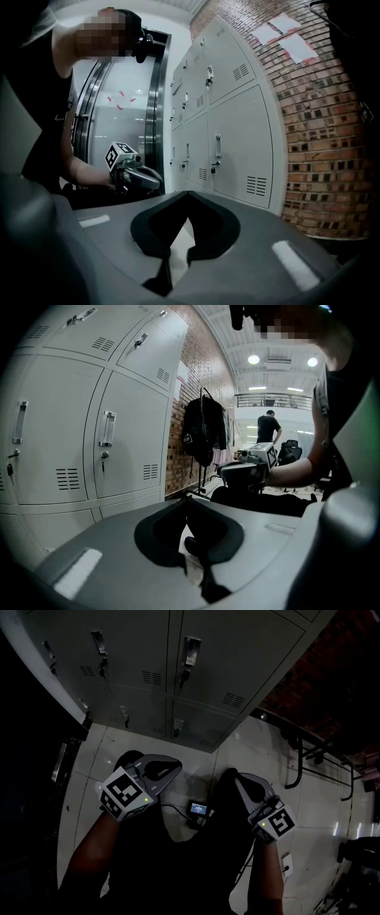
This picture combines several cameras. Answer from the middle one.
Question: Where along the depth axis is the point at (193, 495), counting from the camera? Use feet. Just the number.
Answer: 4.3

